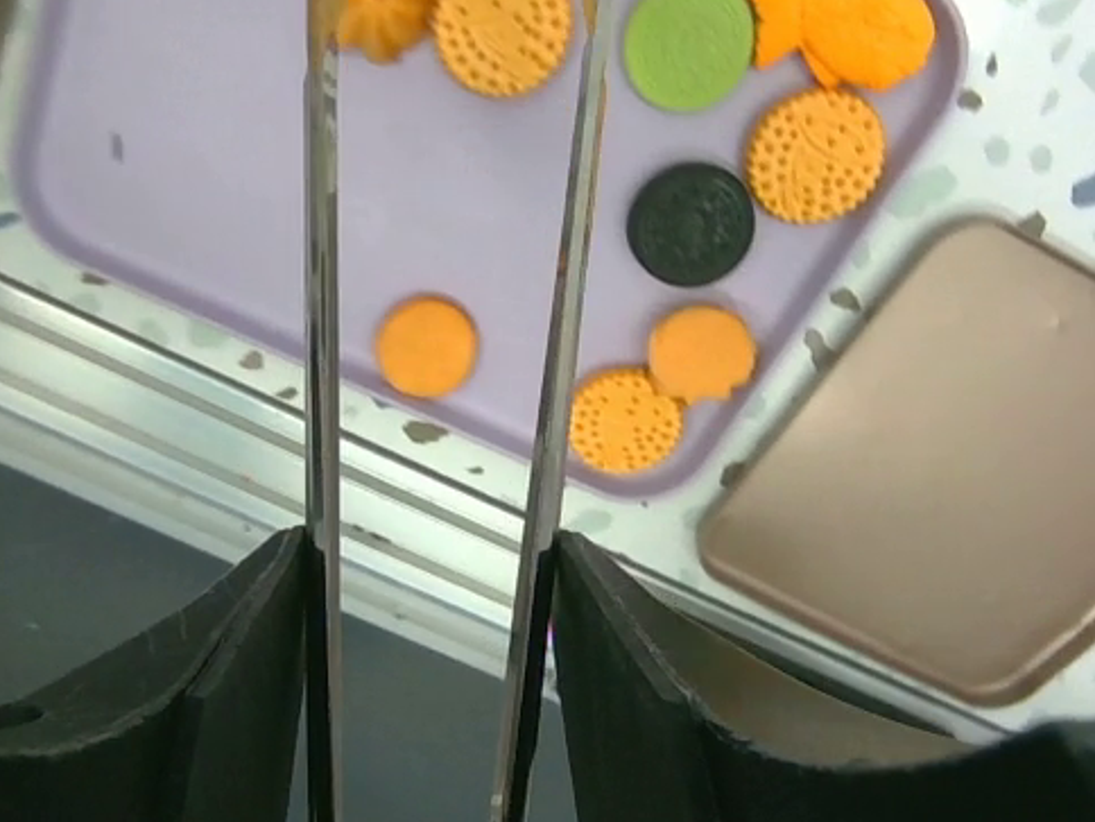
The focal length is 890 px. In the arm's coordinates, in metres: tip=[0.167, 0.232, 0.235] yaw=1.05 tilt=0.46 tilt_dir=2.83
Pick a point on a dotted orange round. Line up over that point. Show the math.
Dotted orange round: at (503, 7)
Where the gripper would land: (492, 259)
Gap right in the picture ≈ 0.002 m
Gap up in the picture ≈ 0.090 m
Picture right, in the arm's axes = (cos(yaw), sin(yaw)) = (cos(1.05), sin(1.05)) = (0.498, 0.867)
Picture up, in the arm's axes = (-sin(yaw), cos(yaw)) = (-0.867, 0.498)
Move = gap right · picture right + gap up · picture up = 0.002 · (0.498, 0.867) + 0.090 · (-0.867, 0.498) = (-0.077, 0.047) m
New position = tip + move = (0.167, 0.232) + (-0.077, 0.047) = (0.090, 0.279) m
Length of the move = √((-0.077)² + 0.047²) = 0.090 m
Lined up already (within 0.02 m)? 0.090 ≥ 0.02, so no
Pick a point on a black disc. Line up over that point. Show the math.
Black disc: at (688, 218)
Where the gripper would land: (492, 259)
Gap right in the picture ≈ 0.071 m
Gap up in the picture ≈ 0.020 m
Picture right, in the arm's axes = (cos(yaw), sin(yaw)) = (cos(1.05), sin(1.05)) = (0.498, 0.867)
Picture up, in the arm's axes = (-sin(yaw), cos(yaw)) = (-0.867, 0.498)
Move = gap right · picture right + gap up · picture up = 0.071 · (0.498, 0.867) + 0.020 · (-0.867, 0.498) = (0.018, 0.072) m
New position = tip + move = (0.167, 0.232) + (0.018, 0.072) = (0.185, 0.304) m
Length of the move = √(0.018² + 0.072²) = 0.074 m
Lined up already (within 0.02 m)? 0.074 ≥ 0.02, so no
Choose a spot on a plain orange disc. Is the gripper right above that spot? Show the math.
Plain orange disc: at (428, 343)
Where the gripper would land: (492, 259)
Gap right in the picture ≈ -0.025 m
Gap up in the picture ≈ -0.034 m
Picture right, in the arm's axes = (cos(yaw), sin(yaw)) = (cos(1.05), sin(1.05)) = (0.498, 0.867)
Picture up, in the arm's axes = (-sin(yaw), cos(yaw)) = (-0.867, 0.498)
Move = gap right · picture right + gap up · picture up = -0.025 · (0.498, 0.867) + (-0.034) · (-0.867, 0.498) = (0.017, -0.039) m
New position = tip + move = (0.167, 0.232) + (0.017, -0.039) = (0.184, 0.193) m
Length of the move = √(0.017² + (-0.039)²) = 0.043 m
Lined up (within 0.02 m)? 0.043 ≥ 0.02, so no
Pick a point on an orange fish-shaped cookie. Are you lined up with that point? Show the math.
Orange fish-shaped cookie: at (860, 26)
Where the gripper would land: (492, 259)
Gap right in the picture ≈ 0.120 m
Gap up in the picture ≈ 0.085 m
Picture right, in the arm's axes = (cos(yaw), sin(yaw)) = (cos(1.05), sin(1.05)) = (0.498, 0.867)
Picture up, in the arm's axes = (-sin(yaw), cos(yaw)) = (-0.867, 0.498)
Move = gap right · picture right + gap up · picture up = 0.120 · (0.498, 0.867) + 0.085 · (-0.867, 0.498) = (-0.014, 0.146) m
New position = tip + move = (0.167, 0.232) + (-0.014, 0.146) = (0.153, 0.378) m
Length of the move = √((-0.014)² + 0.146²) = 0.147 m
Lined up (within 0.02 m)? 0.147 ≥ 0.02, so no
